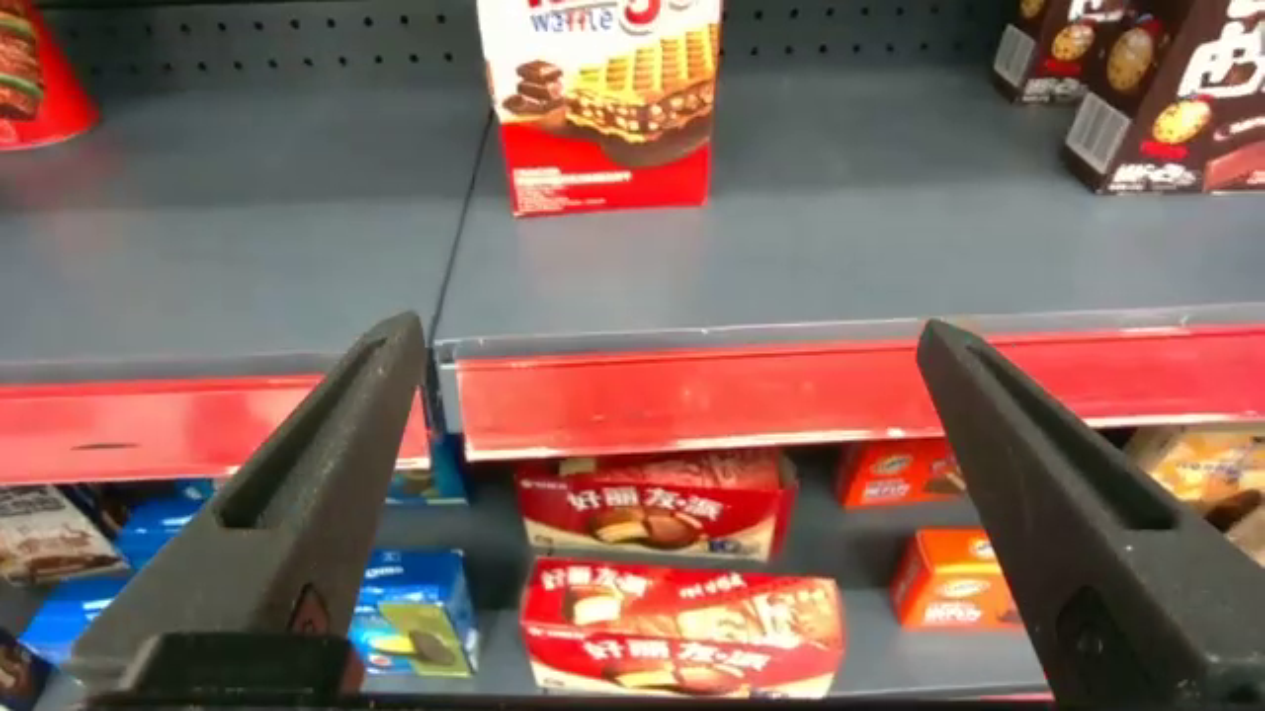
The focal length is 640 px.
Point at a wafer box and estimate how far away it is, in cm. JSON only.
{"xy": [599, 66], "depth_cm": 29.0}
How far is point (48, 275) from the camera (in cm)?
30.0
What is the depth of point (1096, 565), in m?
0.076
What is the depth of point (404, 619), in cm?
50.6
